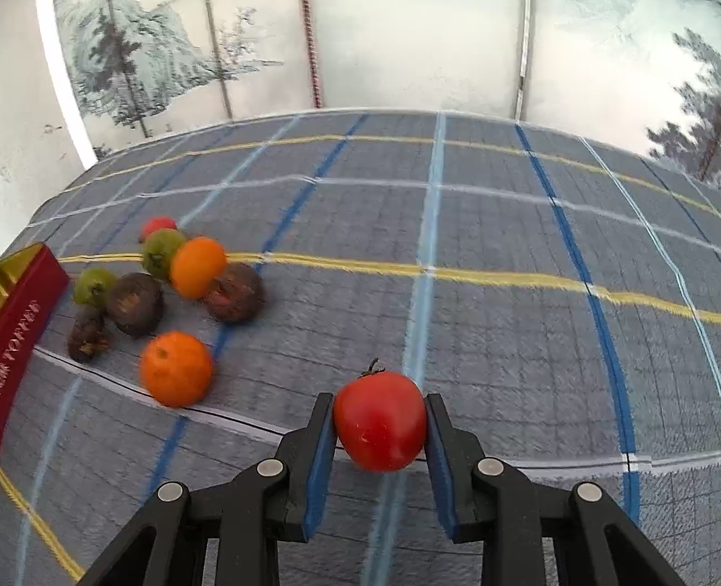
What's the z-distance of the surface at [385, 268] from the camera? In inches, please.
7.8
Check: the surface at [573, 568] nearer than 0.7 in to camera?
No.
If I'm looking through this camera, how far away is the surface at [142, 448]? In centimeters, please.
12.8
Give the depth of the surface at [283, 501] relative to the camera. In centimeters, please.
6.6
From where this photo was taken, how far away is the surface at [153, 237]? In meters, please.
0.198
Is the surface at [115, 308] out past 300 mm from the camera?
No.
